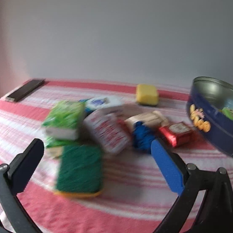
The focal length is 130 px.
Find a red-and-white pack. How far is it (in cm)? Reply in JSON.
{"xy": [108, 133], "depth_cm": 18.0}
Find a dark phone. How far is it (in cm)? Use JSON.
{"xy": [26, 89], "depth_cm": 37.7}
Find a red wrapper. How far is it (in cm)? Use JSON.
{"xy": [175, 133], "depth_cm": 17.6}
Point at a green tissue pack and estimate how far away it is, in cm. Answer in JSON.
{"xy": [63, 121], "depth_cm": 17.4}
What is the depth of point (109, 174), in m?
0.153
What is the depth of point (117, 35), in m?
0.346
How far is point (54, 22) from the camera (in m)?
0.355
